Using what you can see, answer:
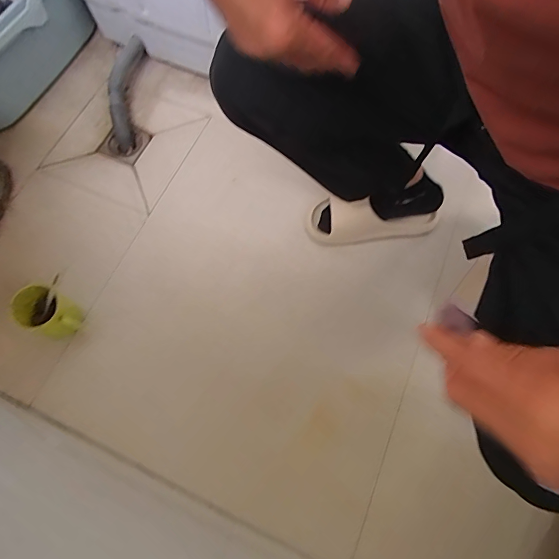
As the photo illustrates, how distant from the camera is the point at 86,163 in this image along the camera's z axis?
0.89m

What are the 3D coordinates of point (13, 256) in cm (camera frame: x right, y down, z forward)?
(-55.7, -4.7, 79.2)

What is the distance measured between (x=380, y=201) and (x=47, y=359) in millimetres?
690

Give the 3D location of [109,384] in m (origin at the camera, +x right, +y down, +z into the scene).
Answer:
(-0.337, 0.209, 0.751)

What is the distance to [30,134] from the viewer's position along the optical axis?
0.90 m

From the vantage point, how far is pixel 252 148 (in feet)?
2.85

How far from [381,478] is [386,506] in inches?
1.78

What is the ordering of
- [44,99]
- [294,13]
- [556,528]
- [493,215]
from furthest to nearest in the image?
[44,99], [493,215], [556,528], [294,13]

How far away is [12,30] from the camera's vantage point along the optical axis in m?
0.80

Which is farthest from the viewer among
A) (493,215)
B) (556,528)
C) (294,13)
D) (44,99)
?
(44,99)

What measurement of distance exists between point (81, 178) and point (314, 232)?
1.800 feet

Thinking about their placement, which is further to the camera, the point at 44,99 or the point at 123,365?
the point at 44,99

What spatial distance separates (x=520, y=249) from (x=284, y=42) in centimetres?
34.2

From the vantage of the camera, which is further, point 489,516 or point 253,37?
point 489,516

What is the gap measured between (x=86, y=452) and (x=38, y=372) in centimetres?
17.6

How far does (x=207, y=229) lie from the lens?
82.5 cm

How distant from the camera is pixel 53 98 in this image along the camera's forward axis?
37.10 inches

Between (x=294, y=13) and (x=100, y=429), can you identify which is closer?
(x=294, y=13)

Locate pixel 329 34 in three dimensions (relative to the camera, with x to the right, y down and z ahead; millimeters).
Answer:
(42, -206, 319)

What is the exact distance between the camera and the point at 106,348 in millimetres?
751

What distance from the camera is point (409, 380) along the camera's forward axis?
0.72m

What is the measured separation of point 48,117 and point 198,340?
663mm

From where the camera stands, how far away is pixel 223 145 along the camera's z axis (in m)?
0.89
